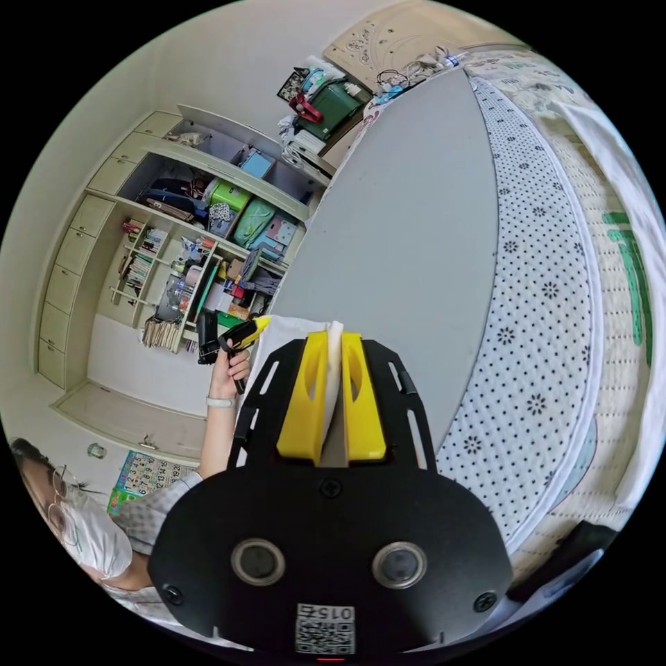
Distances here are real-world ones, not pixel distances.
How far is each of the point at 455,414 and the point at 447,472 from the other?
0.196 ft

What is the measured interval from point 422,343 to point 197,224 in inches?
140.61

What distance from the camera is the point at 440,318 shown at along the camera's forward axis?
0.689ft

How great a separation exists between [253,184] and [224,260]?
133.9 cm

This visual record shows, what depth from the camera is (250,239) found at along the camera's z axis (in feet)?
9.026

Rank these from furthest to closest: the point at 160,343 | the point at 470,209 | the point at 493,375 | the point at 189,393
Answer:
the point at 189,393, the point at 160,343, the point at 470,209, the point at 493,375

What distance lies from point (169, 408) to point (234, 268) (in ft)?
9.975

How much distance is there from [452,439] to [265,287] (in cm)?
281.3

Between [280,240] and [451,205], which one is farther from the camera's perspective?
[280,240]

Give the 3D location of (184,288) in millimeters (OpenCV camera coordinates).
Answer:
(-2241, -802, 2357)

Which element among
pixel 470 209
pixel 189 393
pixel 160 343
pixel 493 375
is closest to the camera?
pixel 493 375

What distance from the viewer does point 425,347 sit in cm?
21.5

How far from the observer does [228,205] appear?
2.394m

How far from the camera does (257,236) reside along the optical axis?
2798 mm

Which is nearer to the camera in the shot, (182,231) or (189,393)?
(182,231)

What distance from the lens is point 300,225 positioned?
314.0cm

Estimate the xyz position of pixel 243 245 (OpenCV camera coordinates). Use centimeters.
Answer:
(-148.3, -156.8, 274.9)

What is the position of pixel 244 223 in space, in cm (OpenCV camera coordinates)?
(-144.8, -190.0, 262.0)

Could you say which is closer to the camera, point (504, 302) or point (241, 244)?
point (504, 302)

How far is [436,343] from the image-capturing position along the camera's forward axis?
20.6 cm

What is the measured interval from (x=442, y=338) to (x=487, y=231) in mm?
157

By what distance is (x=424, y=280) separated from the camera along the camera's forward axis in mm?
242

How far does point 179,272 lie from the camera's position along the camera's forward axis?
260.0 cm
